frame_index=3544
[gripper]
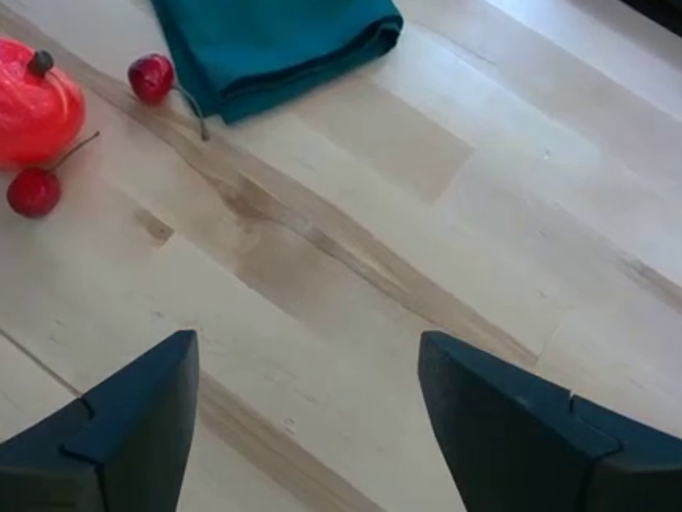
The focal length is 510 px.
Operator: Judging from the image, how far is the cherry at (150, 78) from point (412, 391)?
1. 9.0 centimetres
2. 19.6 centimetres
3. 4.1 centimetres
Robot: 2.
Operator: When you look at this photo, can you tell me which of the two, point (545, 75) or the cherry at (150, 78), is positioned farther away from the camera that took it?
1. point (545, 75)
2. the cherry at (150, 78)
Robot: 1.
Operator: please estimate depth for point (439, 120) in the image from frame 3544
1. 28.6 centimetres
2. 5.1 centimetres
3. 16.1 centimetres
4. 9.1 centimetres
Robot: 1.
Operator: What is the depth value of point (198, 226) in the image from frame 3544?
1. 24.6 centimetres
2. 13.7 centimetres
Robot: 1.
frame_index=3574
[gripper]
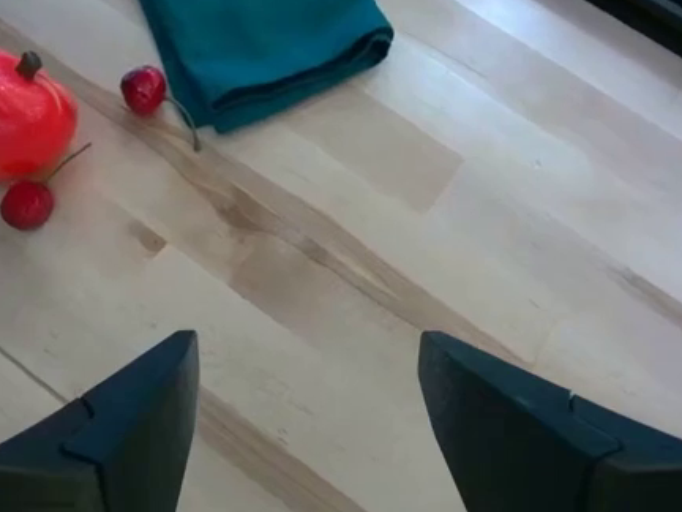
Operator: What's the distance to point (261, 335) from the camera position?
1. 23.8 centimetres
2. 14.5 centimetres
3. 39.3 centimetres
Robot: 1.
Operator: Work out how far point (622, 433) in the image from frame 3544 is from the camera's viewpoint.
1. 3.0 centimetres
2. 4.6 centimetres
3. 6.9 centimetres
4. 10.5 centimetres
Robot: 3.
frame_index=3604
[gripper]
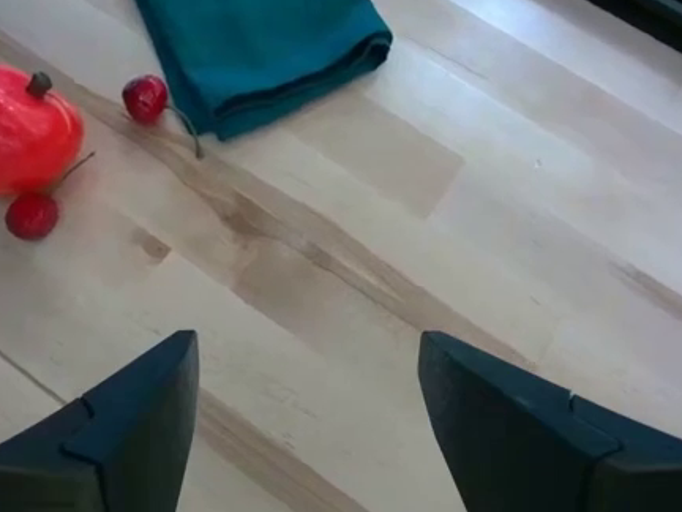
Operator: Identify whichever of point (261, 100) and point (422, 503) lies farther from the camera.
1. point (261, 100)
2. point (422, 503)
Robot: 1.
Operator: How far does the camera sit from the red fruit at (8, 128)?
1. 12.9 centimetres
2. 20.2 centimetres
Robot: 2.
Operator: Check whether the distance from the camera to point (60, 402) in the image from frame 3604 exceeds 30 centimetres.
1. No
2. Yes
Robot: 1.
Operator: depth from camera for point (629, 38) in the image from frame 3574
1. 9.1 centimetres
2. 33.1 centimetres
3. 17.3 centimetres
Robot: 2.
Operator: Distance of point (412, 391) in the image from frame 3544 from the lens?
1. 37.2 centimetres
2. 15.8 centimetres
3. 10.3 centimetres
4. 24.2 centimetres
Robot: 4.
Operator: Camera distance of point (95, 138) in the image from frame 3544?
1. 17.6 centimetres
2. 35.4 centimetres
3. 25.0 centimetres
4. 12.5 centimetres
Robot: 3.
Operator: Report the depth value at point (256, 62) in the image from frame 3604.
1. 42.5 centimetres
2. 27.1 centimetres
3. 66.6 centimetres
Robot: 2.
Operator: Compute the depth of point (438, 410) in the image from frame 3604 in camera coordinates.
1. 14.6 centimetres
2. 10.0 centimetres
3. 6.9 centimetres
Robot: 2.
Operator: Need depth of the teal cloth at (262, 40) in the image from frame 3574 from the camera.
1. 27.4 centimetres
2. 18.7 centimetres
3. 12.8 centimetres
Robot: 1.
